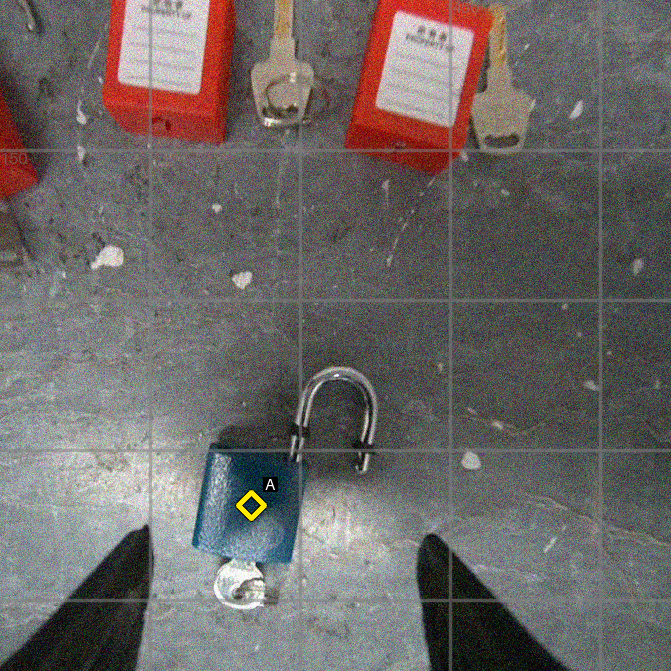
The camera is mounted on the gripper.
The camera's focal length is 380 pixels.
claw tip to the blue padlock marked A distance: 0.042m
